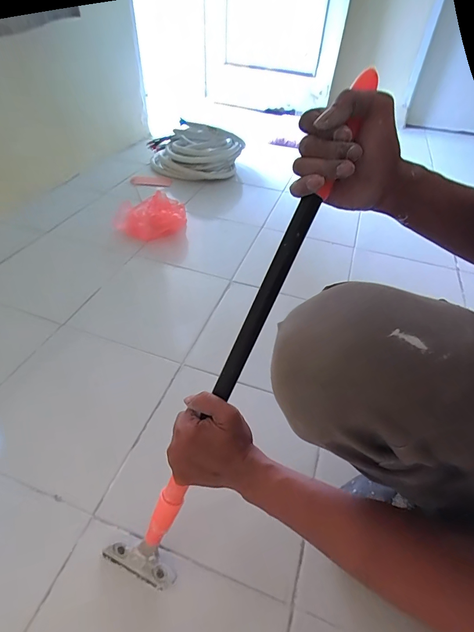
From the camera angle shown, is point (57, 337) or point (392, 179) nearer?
point (392, 179)

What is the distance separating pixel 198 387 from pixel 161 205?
56.5 cm

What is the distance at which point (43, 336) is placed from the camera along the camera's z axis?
0.797m

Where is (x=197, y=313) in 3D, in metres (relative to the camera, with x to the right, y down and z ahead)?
(-0.099, -0.005, 0.849)

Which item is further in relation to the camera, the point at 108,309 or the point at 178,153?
the point at 178,153

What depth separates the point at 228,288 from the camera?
0.872m

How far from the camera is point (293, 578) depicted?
1.487 ft

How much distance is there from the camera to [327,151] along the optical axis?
0.309 metres

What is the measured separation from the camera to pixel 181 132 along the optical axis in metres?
1.235

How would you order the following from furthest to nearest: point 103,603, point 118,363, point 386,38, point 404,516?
1. point 386,38
2. point 118,363
3. point 103,603
4. point 404,516

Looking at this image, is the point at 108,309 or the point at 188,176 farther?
the point at 188,176

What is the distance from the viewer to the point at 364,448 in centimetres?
22.0

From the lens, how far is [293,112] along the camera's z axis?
192.1 centimetres

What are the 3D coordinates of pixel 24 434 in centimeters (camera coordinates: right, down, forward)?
(-38.1, 21.2, 59.9)

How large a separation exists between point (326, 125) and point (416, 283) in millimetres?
866

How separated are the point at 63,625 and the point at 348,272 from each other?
981 millimetres

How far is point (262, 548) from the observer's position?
474 millimetres

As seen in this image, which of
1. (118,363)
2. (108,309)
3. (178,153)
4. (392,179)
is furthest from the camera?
(178,153)

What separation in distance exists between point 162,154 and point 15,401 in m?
1.145

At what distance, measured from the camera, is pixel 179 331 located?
0.820 m

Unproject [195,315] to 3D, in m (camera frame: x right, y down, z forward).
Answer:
(-0.105, -0.001, 0.849)

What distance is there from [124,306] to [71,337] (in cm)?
14.3

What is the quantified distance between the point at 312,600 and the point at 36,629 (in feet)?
1.120
